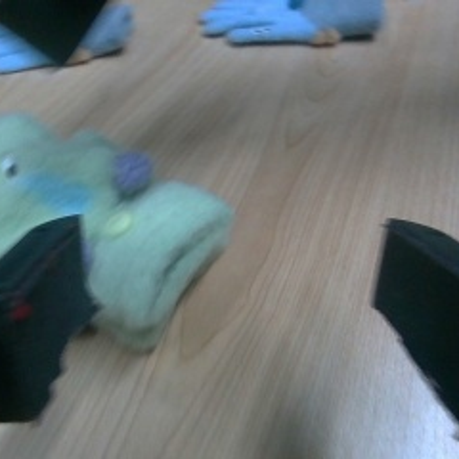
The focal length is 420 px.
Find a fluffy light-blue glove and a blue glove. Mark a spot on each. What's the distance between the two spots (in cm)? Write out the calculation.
Fluffy light-blue glove: pixel (316, 23), depth ~ 29.5 cm
Blue glove: pixel (6, 62), depth ~ 31.7 cm
Gap in the image plane ~ 23.2 cm
Depth gap = 31.7 - 29.5 = 2.2 cm
Straight-line distance = sqrt(gap in the image plane**2 + depth gap**2) = sqrt(23.2**2 + 2.2**2) = 23.3 cm
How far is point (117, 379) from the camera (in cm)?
14.6
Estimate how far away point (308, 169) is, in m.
0.209
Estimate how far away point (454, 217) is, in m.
0.180
